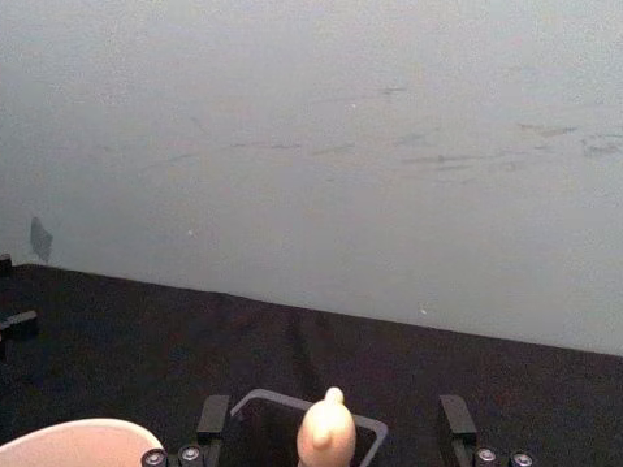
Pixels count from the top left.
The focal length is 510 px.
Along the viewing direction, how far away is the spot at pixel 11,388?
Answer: 18.9 inches
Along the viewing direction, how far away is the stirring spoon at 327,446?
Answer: 5.5 inches
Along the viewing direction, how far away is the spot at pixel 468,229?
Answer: 17.3 inches
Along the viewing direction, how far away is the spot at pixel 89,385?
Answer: 18.5 inches
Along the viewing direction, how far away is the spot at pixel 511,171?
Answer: 15.9 inches
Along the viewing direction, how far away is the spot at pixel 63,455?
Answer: 11.6 inches
